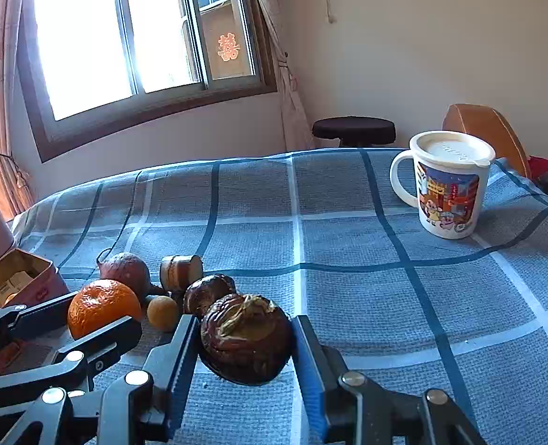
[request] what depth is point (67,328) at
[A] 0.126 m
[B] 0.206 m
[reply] [B] 0.206 m
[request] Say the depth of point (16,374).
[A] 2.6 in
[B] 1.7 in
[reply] [A] 2.6 in
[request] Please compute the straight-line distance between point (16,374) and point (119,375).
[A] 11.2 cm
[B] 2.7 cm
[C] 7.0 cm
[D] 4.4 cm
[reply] [A] 11.2 cm
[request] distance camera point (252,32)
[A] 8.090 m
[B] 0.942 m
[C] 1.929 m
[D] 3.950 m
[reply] [C] 1.929 m
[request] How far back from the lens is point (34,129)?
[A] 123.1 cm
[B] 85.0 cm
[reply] [B] 85.0 cm
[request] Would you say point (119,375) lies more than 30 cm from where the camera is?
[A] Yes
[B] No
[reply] [B] No
